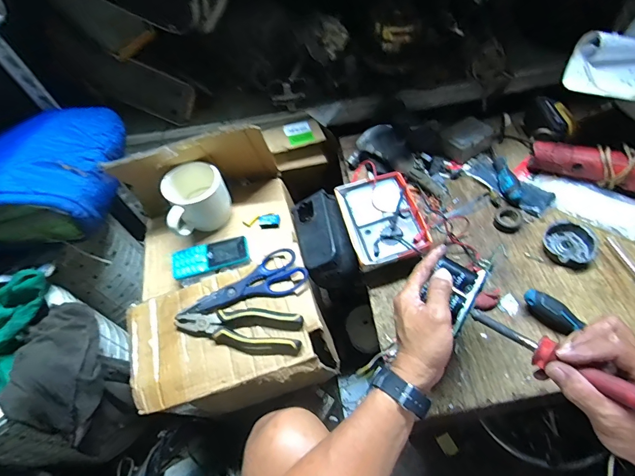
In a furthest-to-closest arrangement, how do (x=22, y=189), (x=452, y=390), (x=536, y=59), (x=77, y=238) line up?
(x=536, y=59), (x=77, y=238), (x=22, y=189), (x=452, y=390)

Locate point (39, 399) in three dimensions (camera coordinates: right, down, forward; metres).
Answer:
(-0.420, 0.246, 0.623)

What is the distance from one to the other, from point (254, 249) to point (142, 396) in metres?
0.279

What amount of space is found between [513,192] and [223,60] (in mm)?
667

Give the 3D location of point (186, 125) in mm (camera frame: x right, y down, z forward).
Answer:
(-287, -251, 877)

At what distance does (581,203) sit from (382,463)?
1.976 feet

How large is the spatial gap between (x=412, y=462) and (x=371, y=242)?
0.491 metres

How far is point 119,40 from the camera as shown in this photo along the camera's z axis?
0.773 m

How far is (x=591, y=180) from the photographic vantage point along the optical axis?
0.688 meters

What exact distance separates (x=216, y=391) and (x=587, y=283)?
61.5 cm

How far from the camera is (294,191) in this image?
2.927ft

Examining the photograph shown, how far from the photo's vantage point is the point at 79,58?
780 mm

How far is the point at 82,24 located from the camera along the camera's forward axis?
0.739 metres

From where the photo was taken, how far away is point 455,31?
2.527 feet

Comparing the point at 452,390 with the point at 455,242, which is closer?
the point at 452,390

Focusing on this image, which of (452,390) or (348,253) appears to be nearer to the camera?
(452,390)

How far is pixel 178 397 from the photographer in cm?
58.7

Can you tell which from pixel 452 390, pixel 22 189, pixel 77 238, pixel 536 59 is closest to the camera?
pixel 452 390

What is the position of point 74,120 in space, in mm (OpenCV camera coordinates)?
(-427, -209, 717)

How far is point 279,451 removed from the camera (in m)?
0.432

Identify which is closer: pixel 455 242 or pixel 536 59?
pixel 455 242

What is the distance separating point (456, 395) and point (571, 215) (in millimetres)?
410

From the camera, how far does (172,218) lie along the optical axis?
0.639m
